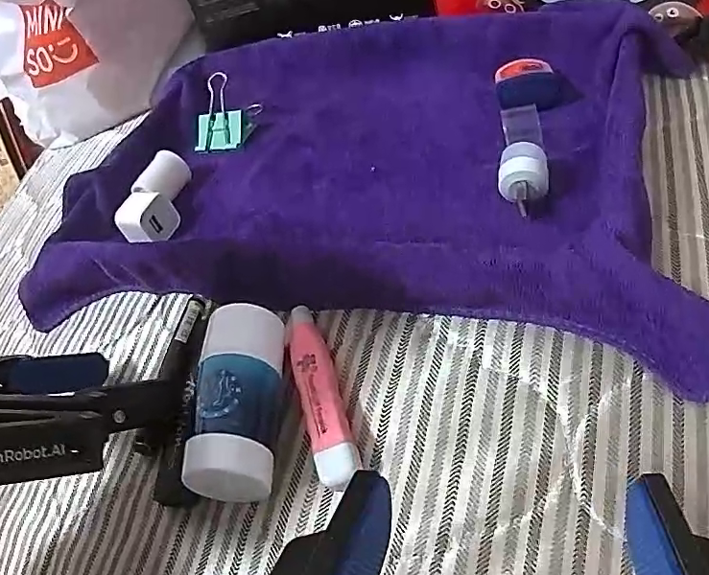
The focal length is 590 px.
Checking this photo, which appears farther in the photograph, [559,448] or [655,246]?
[655,246]

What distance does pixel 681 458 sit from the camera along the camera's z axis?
172 millimetres

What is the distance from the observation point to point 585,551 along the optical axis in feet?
0.545

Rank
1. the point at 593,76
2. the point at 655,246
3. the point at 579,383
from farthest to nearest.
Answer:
the point at 593,76 > the point at 655,246 > the point at 579,383

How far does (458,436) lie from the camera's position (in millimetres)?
211

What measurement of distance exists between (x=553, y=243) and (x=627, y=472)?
0.108 m

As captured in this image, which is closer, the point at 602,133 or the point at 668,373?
the point at 668,373

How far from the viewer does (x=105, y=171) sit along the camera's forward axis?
1.229 ft

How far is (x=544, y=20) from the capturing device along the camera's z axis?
322 mm

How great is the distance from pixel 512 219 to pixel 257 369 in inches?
5.19

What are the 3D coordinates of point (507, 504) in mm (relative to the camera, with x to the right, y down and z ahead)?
(50, 75, 187)

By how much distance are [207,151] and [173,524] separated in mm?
259

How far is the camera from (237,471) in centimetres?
20.5

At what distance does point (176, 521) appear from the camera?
231mm

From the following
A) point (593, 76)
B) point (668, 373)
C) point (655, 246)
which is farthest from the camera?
point (593, 76)

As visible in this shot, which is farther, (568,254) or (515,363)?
(515,363)

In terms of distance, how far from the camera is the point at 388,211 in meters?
0.295

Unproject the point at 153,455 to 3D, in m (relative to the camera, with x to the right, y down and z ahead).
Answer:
(-0.097, 0.074, 0.257)

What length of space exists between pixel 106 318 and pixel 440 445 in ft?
0.743

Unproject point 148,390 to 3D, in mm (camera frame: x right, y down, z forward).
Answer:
(-90, 41, 239)

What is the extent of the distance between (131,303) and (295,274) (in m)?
0.132

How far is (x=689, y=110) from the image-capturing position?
0.284 meters

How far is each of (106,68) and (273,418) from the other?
1.245 ft
